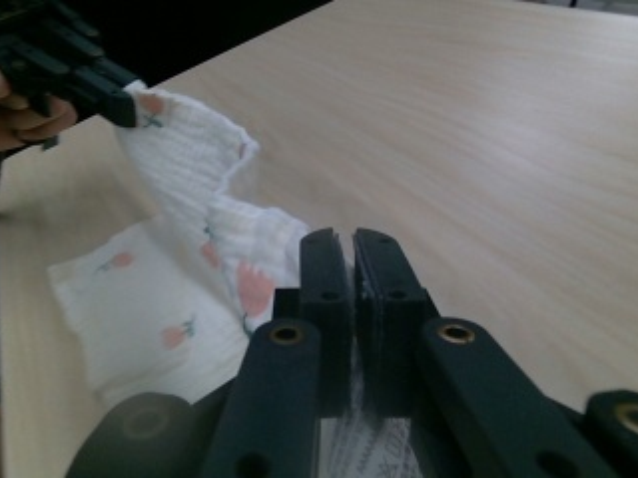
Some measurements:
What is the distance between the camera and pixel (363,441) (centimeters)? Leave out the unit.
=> 8.0
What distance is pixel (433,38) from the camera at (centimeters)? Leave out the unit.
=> 47.8
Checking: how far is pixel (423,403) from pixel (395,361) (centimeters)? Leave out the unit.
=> 0.8
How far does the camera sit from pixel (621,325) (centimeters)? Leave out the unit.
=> 20.8
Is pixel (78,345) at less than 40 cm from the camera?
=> Yes
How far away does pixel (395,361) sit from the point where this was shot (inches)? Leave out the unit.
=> 3.1
